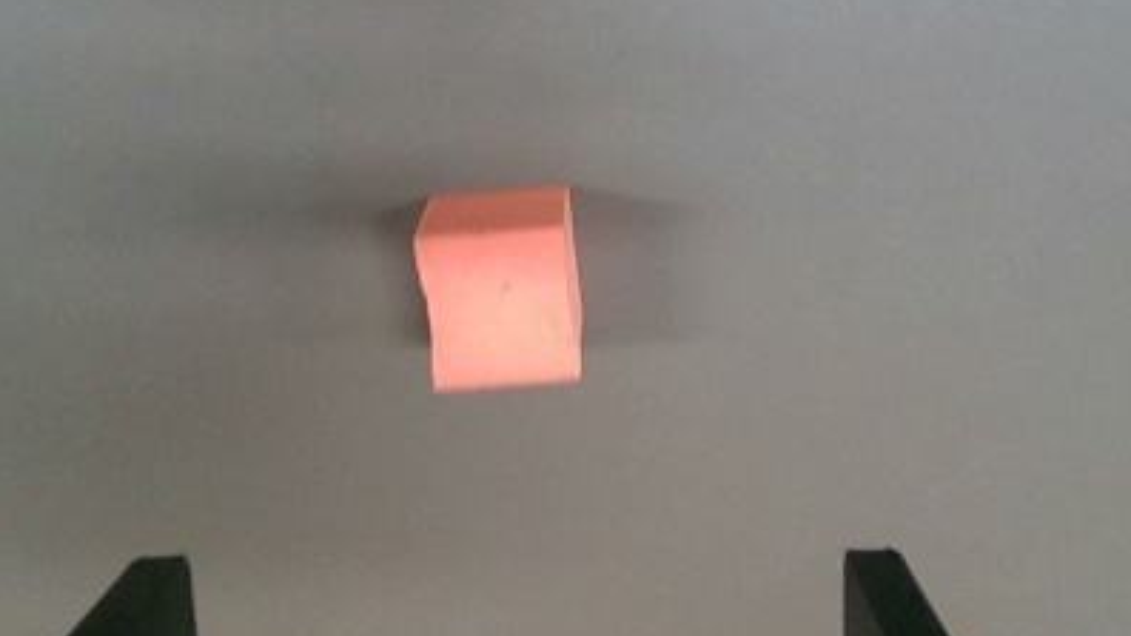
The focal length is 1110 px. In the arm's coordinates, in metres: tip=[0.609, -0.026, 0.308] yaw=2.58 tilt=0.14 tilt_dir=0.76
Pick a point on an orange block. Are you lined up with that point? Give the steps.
Orange block: at (494, 252)
Spot straight below the gripper: (585, 129)
Error right in the picture ≈ -0.033 m
Error up in the picture ≈ -0.035 m
Picture right, in the arm's axes = (cos(yaw), sin(yaw)) = (cos(2.58), sin(2.58)) = (-0.846, 0.533)
Picture up, in the arm's axes = (-sin(yaw), cos(yaw)) = (-0.533, -0.846)
Move = error right * picture right + error up * picture up = -0.033 * (-0.846, 0.533) + (-0.035) * (-0.533, -0.846) = (0.047, 0.012) m
Goal = tip + move = (0.609, -0.026) + (0.047, 0.012) = (0.656, -0.014) m
Distance to move = sqrt(0.047^2 + 0.012^2) = 0.049 m
Lined up (within 0.02 m)? 0.049 >= 0.02, so no
